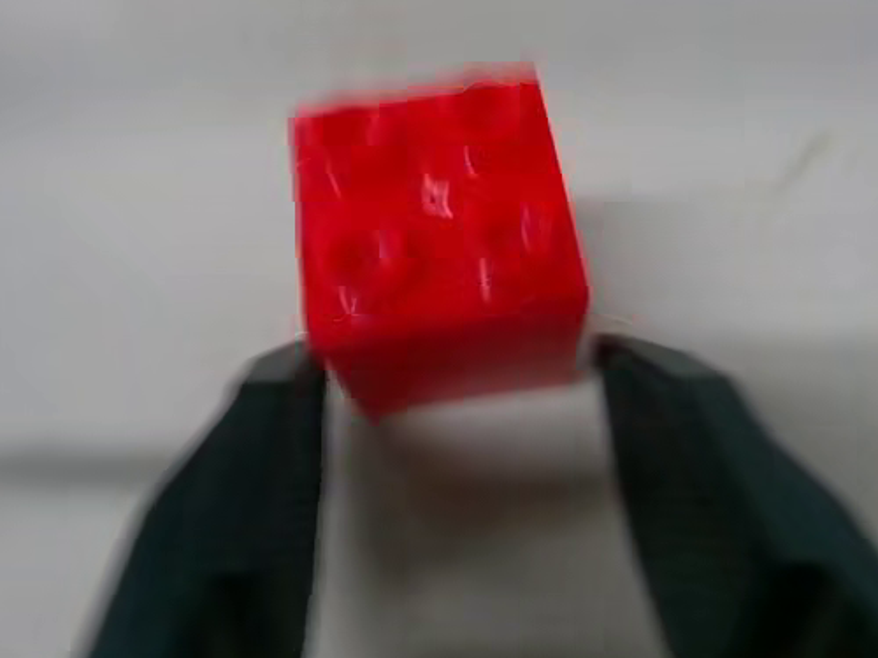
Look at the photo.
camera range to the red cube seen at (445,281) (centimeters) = 8.2
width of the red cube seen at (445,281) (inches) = 1.3
